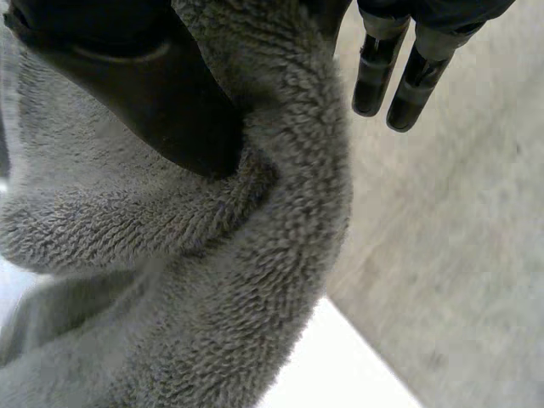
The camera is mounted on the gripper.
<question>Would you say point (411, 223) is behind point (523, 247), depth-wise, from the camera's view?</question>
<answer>Yes.</answer>
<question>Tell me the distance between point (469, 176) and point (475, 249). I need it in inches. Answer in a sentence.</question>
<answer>It's about 4.9 inches.</answer>
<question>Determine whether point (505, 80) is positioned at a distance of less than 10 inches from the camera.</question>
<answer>No.</answer>
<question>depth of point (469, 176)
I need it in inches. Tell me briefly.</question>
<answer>22.5 inches.</answer>
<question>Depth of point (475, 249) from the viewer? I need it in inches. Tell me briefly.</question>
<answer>21.7 inches.</answer>
